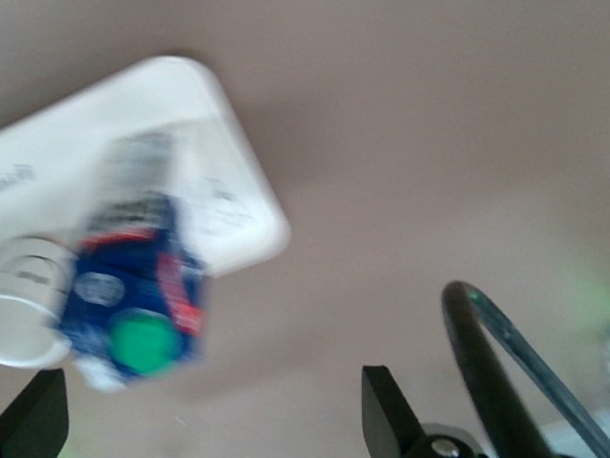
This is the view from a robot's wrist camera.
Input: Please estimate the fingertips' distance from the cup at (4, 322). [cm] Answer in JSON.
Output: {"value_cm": 38.4}
